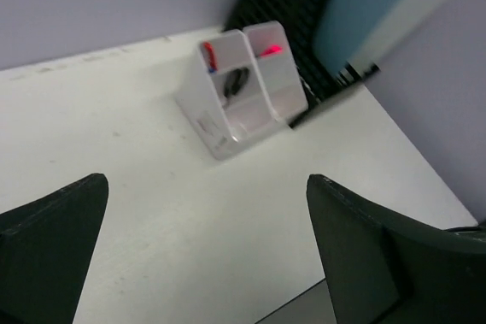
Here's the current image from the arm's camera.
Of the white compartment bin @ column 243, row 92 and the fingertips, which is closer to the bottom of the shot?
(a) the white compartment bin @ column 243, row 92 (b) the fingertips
b
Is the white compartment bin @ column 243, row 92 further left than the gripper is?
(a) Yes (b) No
b
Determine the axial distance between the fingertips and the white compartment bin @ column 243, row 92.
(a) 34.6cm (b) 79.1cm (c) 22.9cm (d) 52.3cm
a
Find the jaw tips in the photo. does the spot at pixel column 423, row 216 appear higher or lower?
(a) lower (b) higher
a
